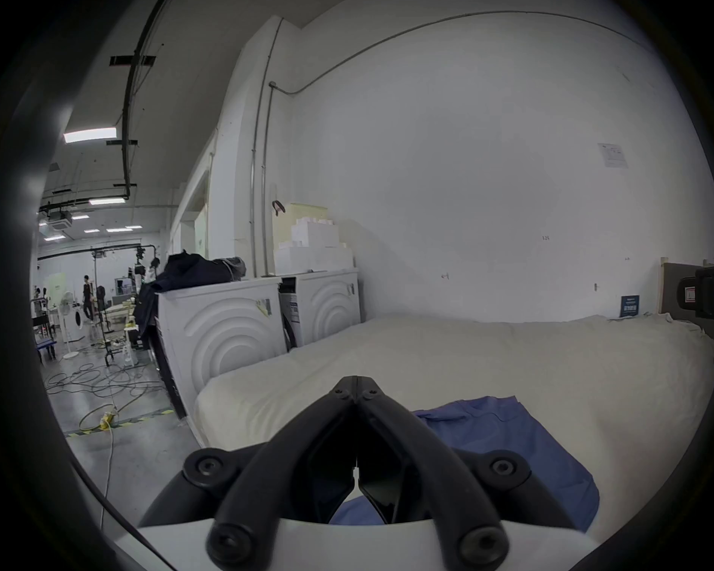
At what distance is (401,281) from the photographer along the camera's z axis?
1.463 m

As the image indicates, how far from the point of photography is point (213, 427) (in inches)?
17.36

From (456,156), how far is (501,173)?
0.311 metres

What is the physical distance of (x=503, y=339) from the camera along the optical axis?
0.769 m

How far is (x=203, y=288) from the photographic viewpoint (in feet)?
2.205

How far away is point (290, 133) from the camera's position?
6.506 feet

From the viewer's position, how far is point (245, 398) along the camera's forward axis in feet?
1.652

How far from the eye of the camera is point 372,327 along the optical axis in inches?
45.83

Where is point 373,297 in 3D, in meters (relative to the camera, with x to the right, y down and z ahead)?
(0.126, 0.087, 1.616)

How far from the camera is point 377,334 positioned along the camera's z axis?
1.043 metres

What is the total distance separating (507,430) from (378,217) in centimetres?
146.1

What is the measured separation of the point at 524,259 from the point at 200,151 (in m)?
4.737

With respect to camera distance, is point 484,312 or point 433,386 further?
point 484,312

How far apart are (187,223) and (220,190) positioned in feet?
8.220

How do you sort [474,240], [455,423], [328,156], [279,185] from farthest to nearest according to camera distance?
[279,185] → [328,156] → [474,240] → [455,423]

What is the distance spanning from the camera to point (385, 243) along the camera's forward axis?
150.5cm

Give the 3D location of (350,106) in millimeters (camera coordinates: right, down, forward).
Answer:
(-63, -1648, 1513)

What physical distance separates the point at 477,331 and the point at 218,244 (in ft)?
7.410

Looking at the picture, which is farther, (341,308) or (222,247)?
(222,247)

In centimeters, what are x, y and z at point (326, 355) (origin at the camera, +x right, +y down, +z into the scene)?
(-12.2, 27.8, 81.9)

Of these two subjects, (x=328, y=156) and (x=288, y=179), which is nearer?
(x=328, y=156)

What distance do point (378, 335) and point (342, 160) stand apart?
4.833 feet

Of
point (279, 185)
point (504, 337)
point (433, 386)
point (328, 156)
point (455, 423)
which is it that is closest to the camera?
point (455, 423)
